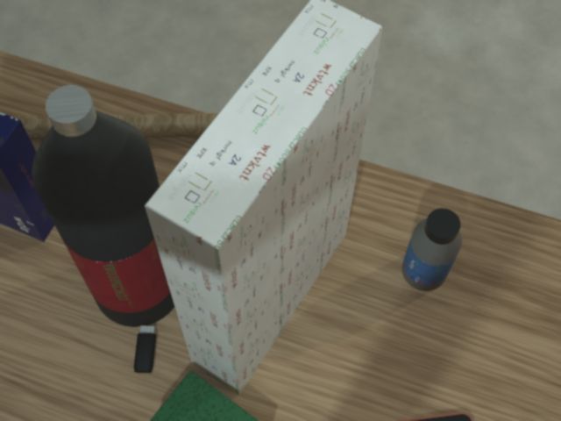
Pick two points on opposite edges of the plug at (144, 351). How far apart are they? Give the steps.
Actual size ≈ 4.5 cm
Endpoints: (142, 373), (147, 327)
Size in pixels = sqrt((147 - 142)^2 + (373 - 327)^2) = 46 px
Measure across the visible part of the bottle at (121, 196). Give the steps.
Actual size ≈ 8.7 cm
Endpoints: (57, 231), (157, 178)
Size in pixels = sqrt((157 - 57)^2 + (231 - 178)^2) = 113 px
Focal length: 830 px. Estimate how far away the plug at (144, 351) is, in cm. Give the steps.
Depth = focal length * actual size / size in pixels = 830 * 4.5 / 46 = 81.2 cm
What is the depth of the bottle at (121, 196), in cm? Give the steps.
Depth = focal length * actual size / size in pixels = 830 * 8.7 / 113 = 63.9 cm
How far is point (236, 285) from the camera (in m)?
0.554
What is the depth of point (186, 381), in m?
0.735
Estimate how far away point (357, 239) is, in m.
0.839
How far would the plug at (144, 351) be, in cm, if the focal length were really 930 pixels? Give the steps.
Depth = focal length * actual size / size in pixels = 930 * 4.5 / 46 = 91.0 cm
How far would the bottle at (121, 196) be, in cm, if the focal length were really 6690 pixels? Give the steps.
Depth = focal length * actual size / size in pixels = 6690 * 8.7 / 113 = 515.1 cm
